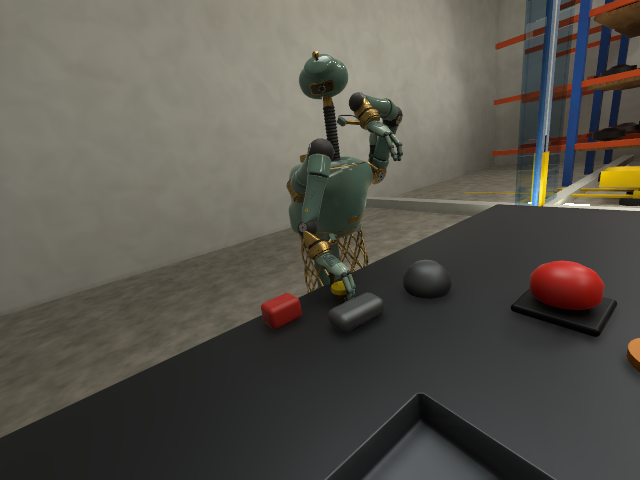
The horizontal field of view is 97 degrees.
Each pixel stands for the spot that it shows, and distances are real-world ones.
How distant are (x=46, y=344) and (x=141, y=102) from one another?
115.26 inches

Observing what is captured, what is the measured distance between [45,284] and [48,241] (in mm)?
517

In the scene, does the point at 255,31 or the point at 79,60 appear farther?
the point at 255,31

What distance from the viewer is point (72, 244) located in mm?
3478

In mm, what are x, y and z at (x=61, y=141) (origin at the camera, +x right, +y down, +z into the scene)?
(-2970, -1132, 3283)

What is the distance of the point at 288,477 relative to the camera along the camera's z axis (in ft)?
1.164

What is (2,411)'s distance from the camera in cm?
175.3

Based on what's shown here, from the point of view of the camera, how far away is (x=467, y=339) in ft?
1.785

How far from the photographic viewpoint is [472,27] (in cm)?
771.2

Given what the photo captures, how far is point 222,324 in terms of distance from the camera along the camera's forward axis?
7.738 feet

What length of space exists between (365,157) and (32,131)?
5126 millimetres

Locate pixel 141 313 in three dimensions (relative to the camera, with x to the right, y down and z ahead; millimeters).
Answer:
(-1728, 712, 2766)

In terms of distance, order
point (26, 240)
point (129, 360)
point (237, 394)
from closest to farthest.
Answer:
point (237, 394) < point (129, 360) < point (26, 240)

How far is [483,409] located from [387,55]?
7104 mm

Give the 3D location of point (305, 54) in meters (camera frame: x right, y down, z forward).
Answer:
(-0.250, -3.198, 4.925)

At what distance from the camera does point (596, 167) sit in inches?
261.84

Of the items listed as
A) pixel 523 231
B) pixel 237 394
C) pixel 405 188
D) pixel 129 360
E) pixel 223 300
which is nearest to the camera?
pixel 237 394

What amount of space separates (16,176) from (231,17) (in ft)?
11.168

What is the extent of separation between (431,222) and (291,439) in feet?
14.094

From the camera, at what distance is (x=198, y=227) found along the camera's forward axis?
14.156ft

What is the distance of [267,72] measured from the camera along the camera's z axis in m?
4.580

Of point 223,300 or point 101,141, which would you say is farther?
point 101,141

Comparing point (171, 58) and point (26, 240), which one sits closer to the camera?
point (26, 240)
